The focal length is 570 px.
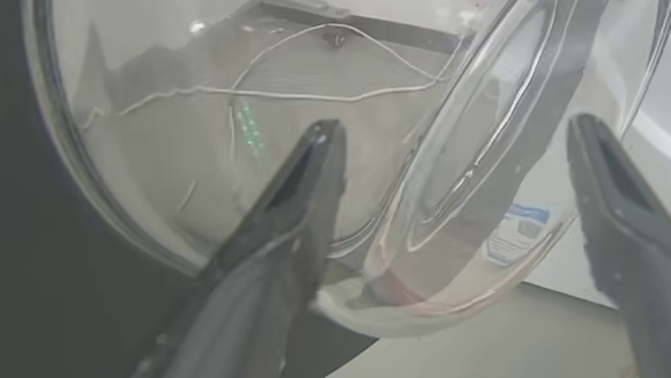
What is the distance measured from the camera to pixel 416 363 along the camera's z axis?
665mm

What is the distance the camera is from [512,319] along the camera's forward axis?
2.239 ft

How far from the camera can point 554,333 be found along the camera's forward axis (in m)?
0.658

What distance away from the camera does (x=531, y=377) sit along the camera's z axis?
625 mm

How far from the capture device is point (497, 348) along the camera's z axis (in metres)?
0.659

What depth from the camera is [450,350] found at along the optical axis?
0.667 meters

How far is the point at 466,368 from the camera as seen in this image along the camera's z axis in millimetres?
649
